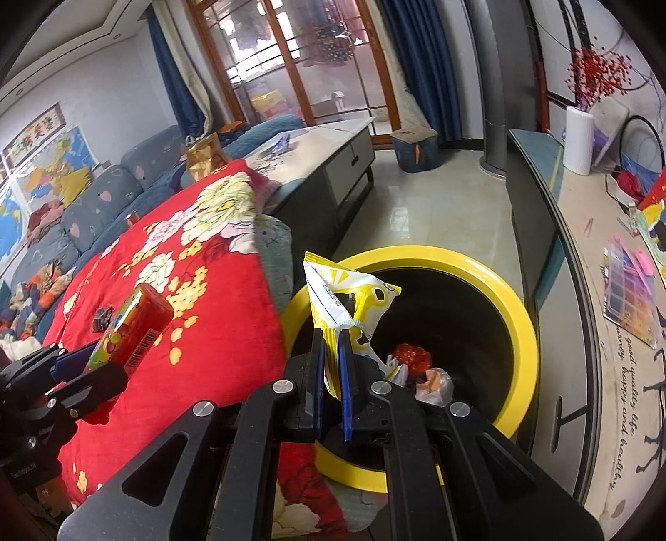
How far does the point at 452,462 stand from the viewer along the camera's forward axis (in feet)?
0.17

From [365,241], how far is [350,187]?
0.932ft

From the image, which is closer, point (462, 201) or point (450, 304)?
point (450, 304)

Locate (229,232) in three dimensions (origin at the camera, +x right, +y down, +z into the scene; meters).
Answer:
(-0.140, -0.057, 0.329)

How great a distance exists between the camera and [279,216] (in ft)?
2.39

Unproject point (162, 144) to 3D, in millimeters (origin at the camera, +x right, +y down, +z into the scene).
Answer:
(-1921, -1485, 2176)

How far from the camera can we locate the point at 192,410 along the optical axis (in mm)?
61

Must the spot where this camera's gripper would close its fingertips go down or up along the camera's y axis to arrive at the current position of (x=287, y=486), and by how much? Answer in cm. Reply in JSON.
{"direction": "down", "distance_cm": 10.1}

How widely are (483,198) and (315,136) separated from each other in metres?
0.95

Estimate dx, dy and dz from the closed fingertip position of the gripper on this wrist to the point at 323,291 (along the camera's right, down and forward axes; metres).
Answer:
(-0.005, -0.027, 0.007)

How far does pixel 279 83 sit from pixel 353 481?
268.9 centimetres

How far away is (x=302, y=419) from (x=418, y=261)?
0.870 ft

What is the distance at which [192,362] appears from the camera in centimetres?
19.2

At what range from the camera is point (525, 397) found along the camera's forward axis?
0.14 metres

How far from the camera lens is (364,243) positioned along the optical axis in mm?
1157

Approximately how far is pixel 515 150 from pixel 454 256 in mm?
777

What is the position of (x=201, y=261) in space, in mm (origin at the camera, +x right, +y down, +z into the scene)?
(-167, -16, 301)

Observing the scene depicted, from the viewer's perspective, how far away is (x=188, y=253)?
323 millimetres

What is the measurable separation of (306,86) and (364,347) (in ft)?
8.15

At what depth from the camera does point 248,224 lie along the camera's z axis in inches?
13.53

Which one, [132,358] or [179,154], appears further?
[179,154]

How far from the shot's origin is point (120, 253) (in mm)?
488

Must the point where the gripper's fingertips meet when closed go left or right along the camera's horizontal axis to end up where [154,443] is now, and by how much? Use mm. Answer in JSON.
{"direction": "left", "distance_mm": 50}

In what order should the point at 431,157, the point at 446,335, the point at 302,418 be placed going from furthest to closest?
the point at 431,157
the point at 446,335
the point at 302,418

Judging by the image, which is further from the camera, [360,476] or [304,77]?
[304,77]

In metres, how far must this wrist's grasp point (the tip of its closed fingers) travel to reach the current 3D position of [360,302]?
0.03

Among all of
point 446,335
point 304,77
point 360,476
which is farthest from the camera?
point 304,77
